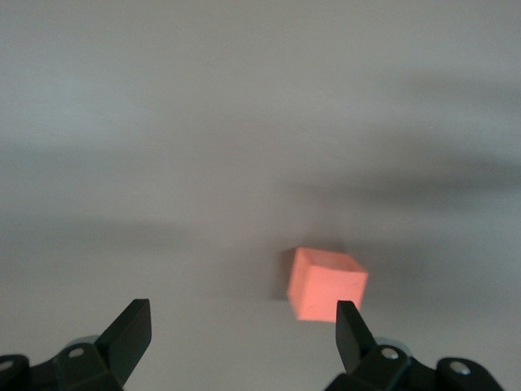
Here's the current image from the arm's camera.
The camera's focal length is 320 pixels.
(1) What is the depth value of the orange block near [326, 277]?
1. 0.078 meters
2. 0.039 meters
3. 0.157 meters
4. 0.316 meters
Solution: 4. 0.316 meters
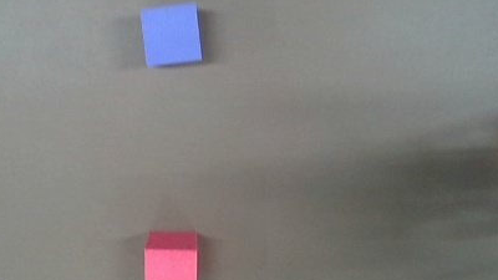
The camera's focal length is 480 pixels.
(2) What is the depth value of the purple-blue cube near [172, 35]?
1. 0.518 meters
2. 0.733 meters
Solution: 1. 0.518 meters
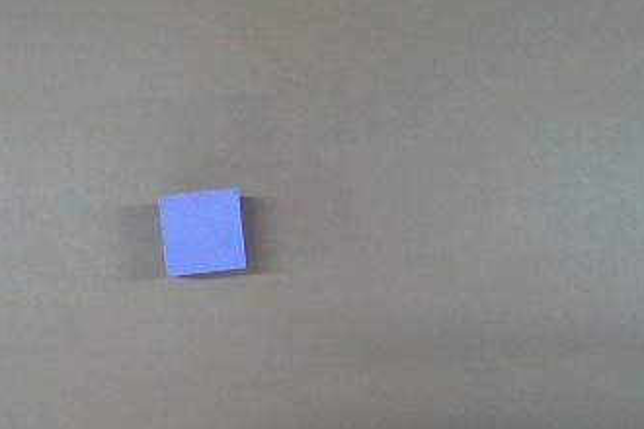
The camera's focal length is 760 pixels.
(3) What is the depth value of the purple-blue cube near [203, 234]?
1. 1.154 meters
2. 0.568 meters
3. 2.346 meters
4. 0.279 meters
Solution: 2. 0.568 meters
